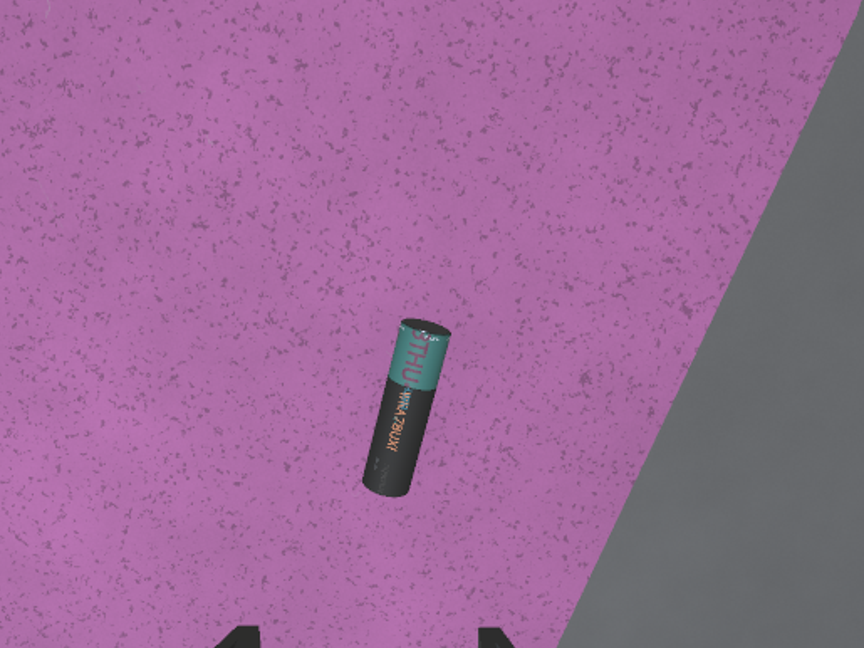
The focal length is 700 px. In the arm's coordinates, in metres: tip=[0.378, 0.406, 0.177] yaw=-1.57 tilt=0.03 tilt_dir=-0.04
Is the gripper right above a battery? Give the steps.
Battery: at (405, 407)
Spot straight below the gripper: (392, 452)
Error right in the image: about 0.004 m
Error up in the image: about 0.013 m
Image right, in the arm's axes = (cos(yaw), sin(yaw)) = (cos(-1.57), sin(-1.57)) = (0.001, -1.000)
Image up, in the arm's axes = (-sin(yaw), cos(yaw)) = (1.000, 0.001)
Move = error right * image right + error up * image up = 0.004 * (0.001, -1.000) + 0.013 * (1.000, 0.001) = (0.013, -0.004) m
New position = tip + move = (0.378, 0.406) + (0.013, -0.004) = (0.391, 0.402) m
Length of the move = sqrt(0.013^2 + (-0.004)^2) = 0.014 m
Lined up (within 0.02 m)? 0.014 < 0.02, so yes
